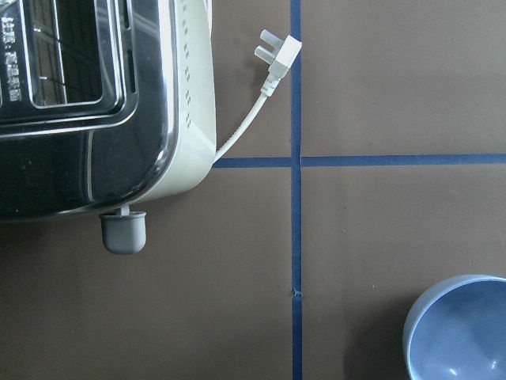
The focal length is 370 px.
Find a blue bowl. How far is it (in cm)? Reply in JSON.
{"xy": [454, 340], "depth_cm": 37.2}
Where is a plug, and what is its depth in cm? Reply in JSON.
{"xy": [280, 59], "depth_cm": 32.5}
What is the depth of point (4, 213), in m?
0.183
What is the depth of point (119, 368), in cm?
38.6
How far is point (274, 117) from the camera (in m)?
0.362
